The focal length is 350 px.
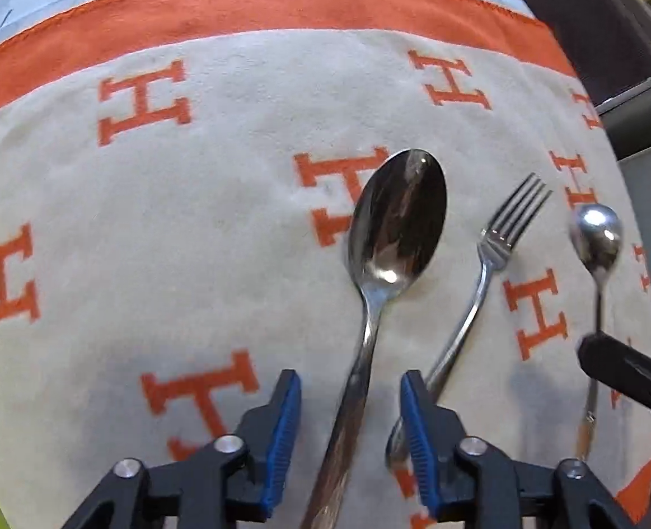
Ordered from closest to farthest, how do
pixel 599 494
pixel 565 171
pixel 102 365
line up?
pixel 599 494 < pixel 102 365 < pixel 565 171

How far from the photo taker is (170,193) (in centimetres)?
13.3

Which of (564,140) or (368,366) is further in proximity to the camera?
(564,140)

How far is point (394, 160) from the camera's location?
13.6cm

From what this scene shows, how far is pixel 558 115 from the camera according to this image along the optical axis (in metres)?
0.21

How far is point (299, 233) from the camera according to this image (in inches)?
5.61

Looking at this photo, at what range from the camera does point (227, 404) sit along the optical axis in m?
0.12

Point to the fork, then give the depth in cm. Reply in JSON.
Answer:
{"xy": [502, 262], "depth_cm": 16.3}

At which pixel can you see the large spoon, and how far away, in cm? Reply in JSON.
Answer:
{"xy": [380, 273], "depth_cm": 13.9}

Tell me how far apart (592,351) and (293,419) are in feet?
0.37

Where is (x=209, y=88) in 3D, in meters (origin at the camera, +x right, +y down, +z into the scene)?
(-0.057, -0.087, 0.146)

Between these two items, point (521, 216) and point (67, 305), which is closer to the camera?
point (67, 305)

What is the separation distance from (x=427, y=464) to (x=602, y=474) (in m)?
0.24

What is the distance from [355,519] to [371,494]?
0.048 ft

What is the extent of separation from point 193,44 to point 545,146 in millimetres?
229

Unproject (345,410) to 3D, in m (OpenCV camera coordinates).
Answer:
(0.008, 0.058, 0.129)

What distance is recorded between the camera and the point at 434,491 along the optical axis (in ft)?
0.19

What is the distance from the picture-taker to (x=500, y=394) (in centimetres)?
15.0

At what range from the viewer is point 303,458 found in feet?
0.41
